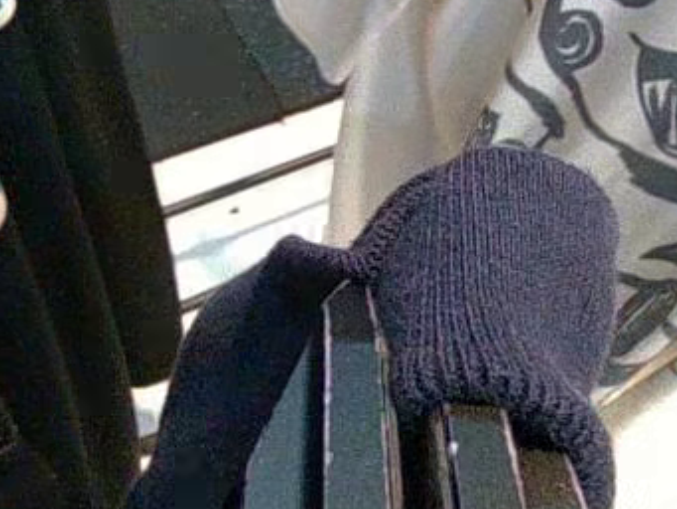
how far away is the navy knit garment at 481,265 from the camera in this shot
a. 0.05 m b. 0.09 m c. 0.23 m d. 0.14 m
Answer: b
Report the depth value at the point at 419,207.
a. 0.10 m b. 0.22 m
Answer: a
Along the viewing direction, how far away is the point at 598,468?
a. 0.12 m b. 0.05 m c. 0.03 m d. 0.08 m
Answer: d
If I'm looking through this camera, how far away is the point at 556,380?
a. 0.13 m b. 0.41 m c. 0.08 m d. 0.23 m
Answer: c
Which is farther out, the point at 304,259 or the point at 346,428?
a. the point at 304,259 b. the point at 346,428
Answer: a
